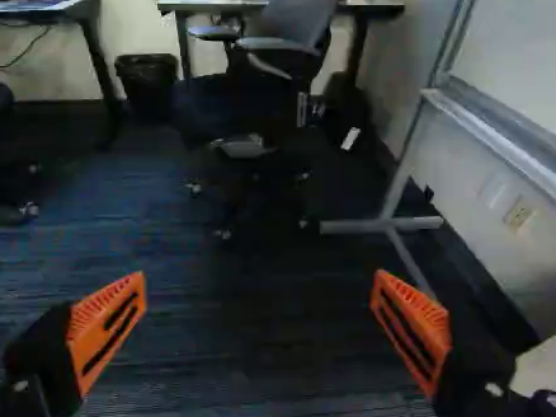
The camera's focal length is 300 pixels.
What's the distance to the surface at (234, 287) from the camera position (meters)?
approx. 1.129 meters
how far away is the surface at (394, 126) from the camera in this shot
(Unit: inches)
approx. 70.0 inches
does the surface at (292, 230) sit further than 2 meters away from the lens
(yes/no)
no
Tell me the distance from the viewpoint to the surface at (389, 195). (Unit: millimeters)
approx. 1226 millimeters
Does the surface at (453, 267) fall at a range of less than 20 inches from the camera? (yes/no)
no
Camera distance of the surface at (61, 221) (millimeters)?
approx. 1306 millimeters
